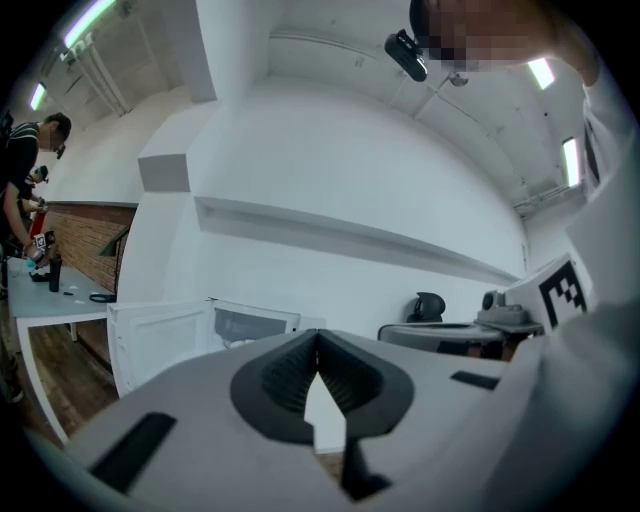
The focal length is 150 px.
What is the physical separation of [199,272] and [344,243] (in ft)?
2.878

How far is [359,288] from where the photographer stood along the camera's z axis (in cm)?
88.8

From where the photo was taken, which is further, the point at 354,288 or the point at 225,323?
the point at 354,288

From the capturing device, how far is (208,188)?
65.6 cm

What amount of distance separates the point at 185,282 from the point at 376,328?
117.5 centimetres

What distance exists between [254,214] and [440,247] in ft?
4.075

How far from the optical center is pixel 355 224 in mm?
793

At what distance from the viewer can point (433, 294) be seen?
89.9 cm

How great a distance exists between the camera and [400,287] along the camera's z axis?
0.946m

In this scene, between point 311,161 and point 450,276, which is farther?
point 450,276

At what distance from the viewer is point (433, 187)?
0.915 metres

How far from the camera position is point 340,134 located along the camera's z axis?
84.0cm

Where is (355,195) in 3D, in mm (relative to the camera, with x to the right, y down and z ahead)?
(193, -329, 785)

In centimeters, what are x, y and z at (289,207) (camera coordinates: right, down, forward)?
(-15.2, -23.6, 71.5)

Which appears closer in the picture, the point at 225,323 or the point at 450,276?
the point at 225,323

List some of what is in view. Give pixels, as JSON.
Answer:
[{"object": "open door", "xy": [159, 346]}]

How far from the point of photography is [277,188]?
718 millimetres

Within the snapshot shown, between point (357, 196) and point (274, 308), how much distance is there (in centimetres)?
76.4
